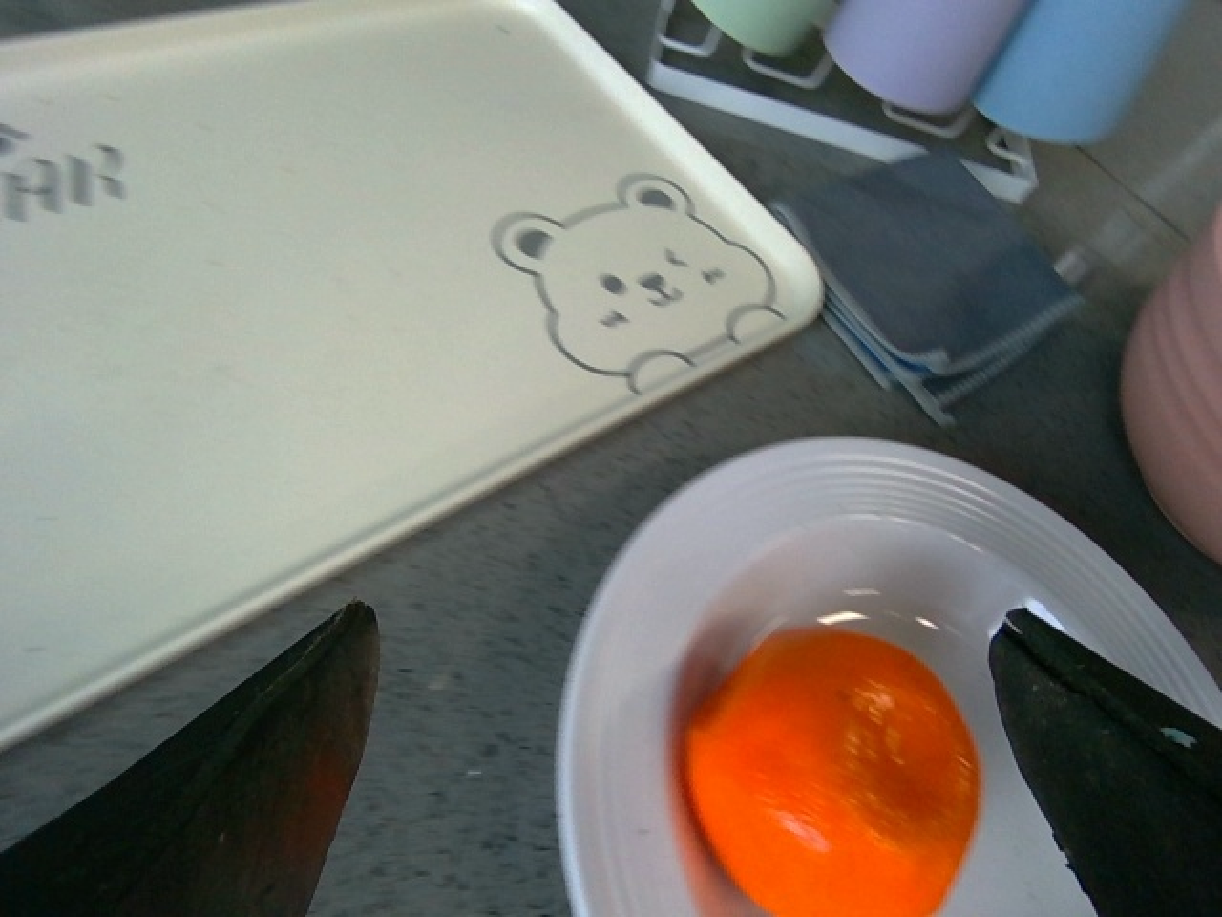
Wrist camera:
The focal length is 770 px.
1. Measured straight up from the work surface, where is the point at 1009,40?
8.9 centimetres
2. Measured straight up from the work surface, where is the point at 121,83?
0.0 centimetres
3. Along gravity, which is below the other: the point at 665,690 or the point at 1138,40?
the point at 665,690
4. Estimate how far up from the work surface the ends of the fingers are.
13.6 centimetres
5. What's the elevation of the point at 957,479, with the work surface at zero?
3.5 centimetres
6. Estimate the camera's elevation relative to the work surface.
22.9 centimetres
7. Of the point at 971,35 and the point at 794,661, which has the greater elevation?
the point at 971,35
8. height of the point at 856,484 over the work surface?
3.4 centimetres
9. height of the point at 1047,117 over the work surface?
7.1 centimetres
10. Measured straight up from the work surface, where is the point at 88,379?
0.0 centimetres
